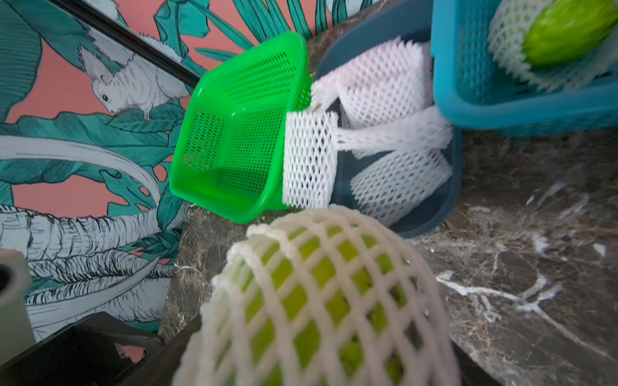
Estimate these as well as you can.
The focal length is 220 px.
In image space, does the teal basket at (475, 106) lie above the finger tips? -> yes
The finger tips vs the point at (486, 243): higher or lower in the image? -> lower
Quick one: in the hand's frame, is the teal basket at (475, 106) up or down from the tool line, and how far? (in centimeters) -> up 7.5
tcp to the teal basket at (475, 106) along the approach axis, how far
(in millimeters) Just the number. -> 86
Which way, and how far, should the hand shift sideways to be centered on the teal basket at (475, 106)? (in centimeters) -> right 10.7
